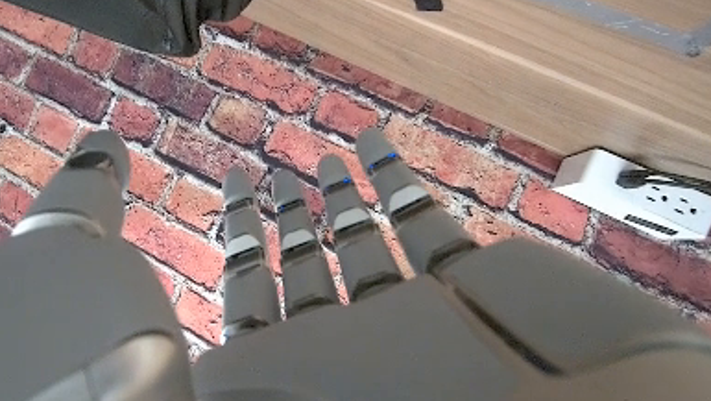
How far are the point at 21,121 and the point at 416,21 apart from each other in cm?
65.8

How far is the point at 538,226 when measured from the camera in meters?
0.622

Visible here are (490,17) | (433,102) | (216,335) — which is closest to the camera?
(490,17)

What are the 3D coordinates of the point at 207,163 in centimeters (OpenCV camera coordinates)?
(-22.6, -5.3, 59.5)

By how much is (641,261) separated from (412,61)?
37.2 centimetres

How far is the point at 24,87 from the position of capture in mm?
615

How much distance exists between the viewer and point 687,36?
0.366m

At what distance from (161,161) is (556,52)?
50.9 centimetres

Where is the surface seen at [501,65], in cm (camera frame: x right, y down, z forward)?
(14.6, -13.2, 49.4)

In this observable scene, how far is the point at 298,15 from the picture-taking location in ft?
1.842

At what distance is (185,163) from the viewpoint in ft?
1.951

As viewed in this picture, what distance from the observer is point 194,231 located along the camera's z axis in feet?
1.904

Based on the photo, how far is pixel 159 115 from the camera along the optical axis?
605 millimetres

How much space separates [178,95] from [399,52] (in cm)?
33.6

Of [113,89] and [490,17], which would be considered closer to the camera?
[490,17]

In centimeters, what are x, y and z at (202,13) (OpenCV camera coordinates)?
(-14.6, -16.4, 36.9)

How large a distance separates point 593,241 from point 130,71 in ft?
2.330

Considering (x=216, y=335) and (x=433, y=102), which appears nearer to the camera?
(x=216, y=335)

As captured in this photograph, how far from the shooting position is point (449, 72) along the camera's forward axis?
550 millimetres

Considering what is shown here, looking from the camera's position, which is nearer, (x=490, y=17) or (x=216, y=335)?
(x=490, y=17)

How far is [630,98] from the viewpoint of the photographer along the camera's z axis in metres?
0.464

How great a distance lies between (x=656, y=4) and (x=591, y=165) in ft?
0.822

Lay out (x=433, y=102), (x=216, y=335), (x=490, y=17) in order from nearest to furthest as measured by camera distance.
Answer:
1. (x=490, y=17)
2. (x=216, y=335)
3. (x=433, y=102)
